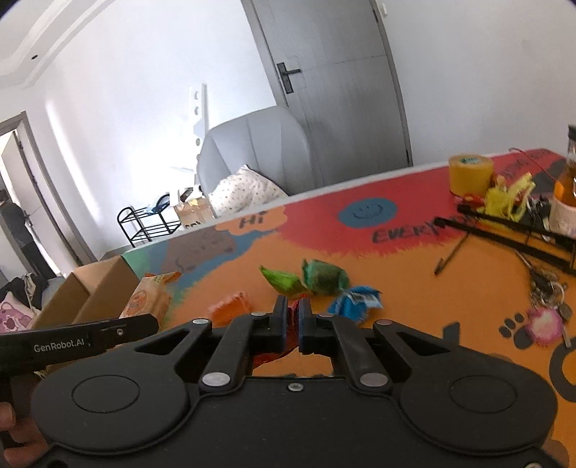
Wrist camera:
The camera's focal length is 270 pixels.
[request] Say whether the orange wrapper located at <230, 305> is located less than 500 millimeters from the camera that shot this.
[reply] yes
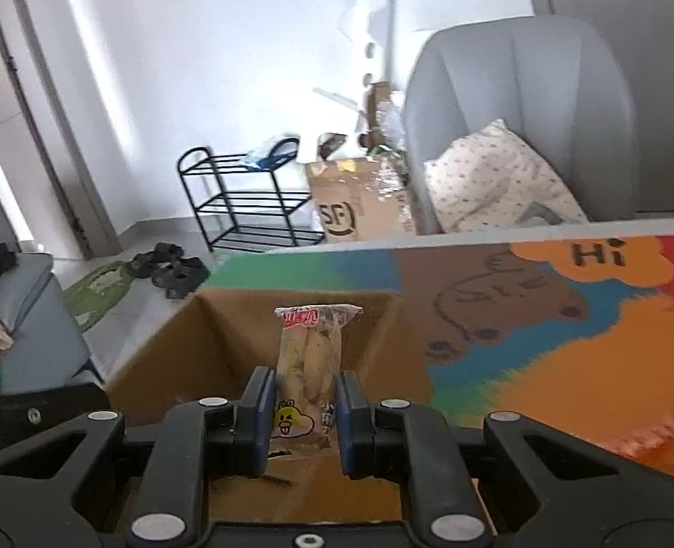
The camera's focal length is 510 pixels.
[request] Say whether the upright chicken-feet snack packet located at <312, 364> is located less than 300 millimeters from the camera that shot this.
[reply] yes
